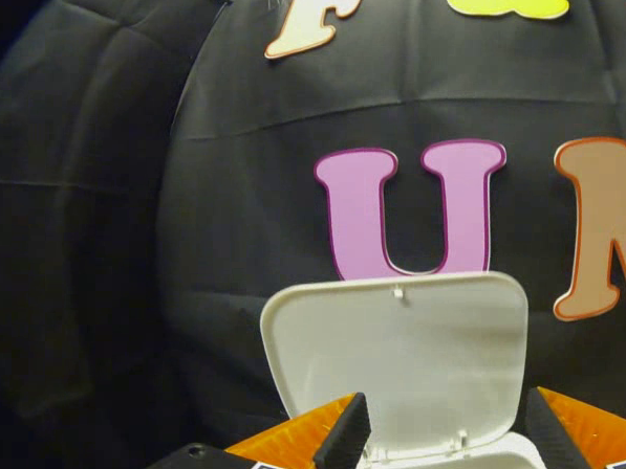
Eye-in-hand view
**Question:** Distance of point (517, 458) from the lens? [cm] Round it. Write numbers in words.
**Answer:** nineteen centimetres

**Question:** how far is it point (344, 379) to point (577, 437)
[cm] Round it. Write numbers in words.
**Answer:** seventeen centimetres

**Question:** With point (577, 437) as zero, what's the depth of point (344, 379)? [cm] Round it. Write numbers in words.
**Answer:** fifteen centimetres

